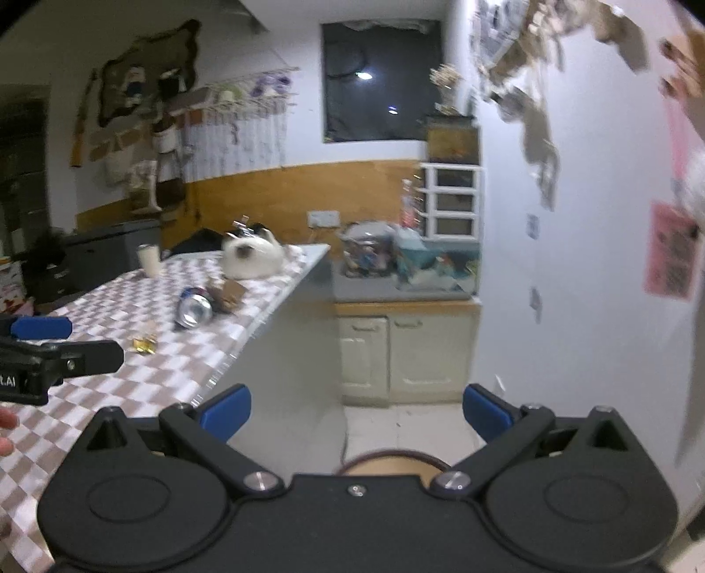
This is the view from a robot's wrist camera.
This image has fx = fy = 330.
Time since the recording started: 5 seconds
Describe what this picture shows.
A gripper with blue pads is in front of a room with a cloth-covered counter on the left, pale cabinets at the back and decorations hanging on the walls.

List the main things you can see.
Gripper, counter, can, cup, cabinets, dark window, wall hangings, pink tag

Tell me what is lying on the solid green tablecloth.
The tablecloth is checkered, not solid green; a can lies on it.

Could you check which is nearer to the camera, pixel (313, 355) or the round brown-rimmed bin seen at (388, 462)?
The round brown-rimmed bin seen at (388, 462).

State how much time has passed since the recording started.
5 seconds

